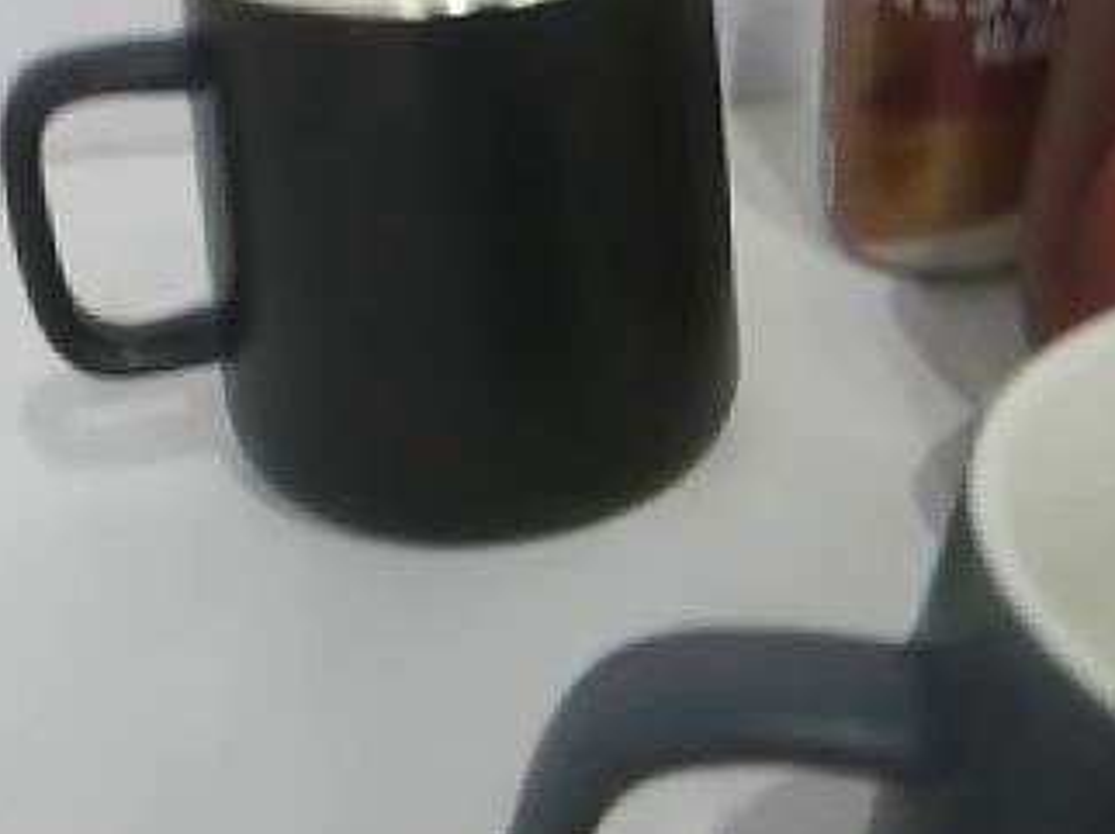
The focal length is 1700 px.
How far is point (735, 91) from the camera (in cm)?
42.6
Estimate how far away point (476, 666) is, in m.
0.246
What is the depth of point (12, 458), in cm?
30.3
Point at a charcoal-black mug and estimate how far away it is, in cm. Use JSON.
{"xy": [441, 57], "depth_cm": 23.0}
